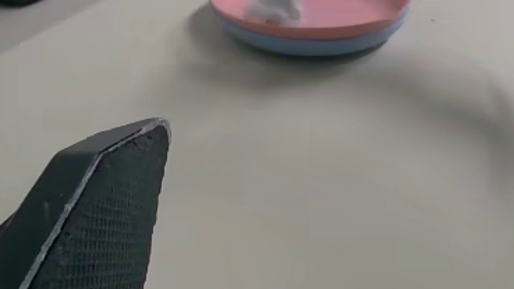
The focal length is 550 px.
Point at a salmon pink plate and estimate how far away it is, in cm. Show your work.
Location: (344, 2)
Endpoints: (211, 2), (408, 2)
Size in pixels = 408 - 211 = 197 px
True size ≈ 18.8 cm
Distance from the camera = focal length × true size / size in pixels = 550 × 18.8 / 197 = 52.5 cm
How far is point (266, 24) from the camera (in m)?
0.46
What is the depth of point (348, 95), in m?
0.42
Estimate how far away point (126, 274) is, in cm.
7.9
